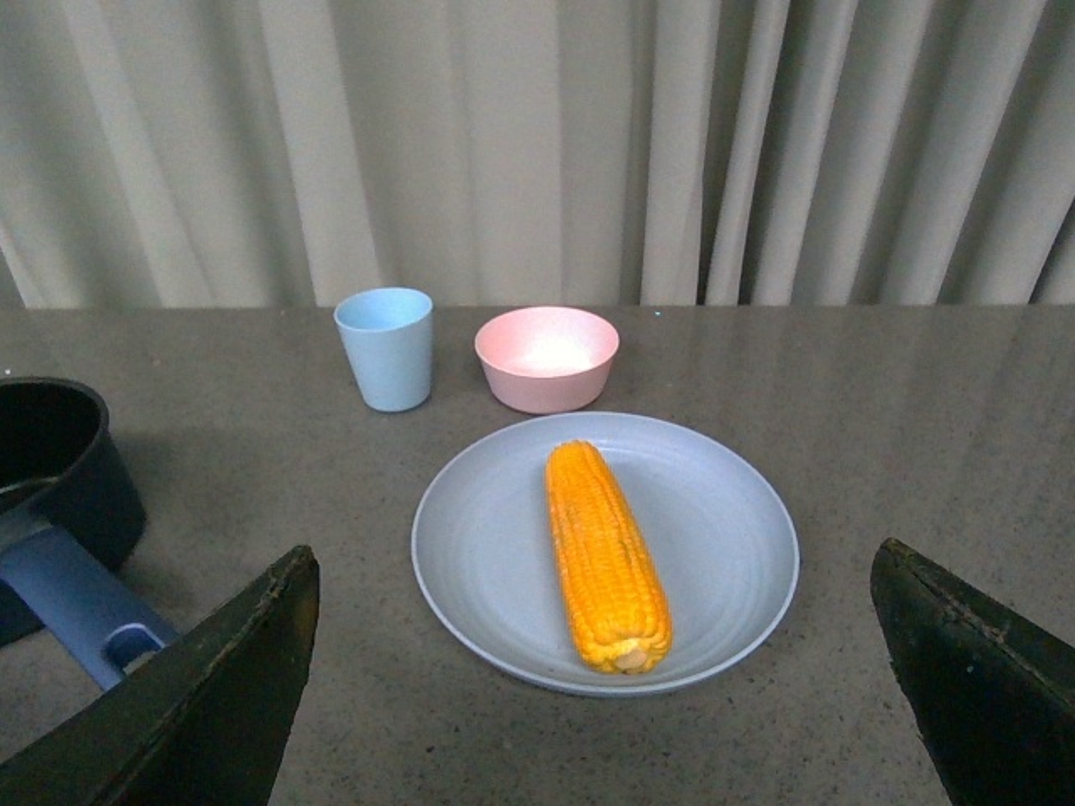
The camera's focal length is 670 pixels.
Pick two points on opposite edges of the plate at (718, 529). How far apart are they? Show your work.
Physical span ~ 21.4 cm
Edge pixels: (412, 554), (798, 554)
Span in pixels = 798 - 412 = 386 px
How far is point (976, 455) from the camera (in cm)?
49.1
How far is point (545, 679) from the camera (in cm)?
31.0
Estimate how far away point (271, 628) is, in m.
0.082
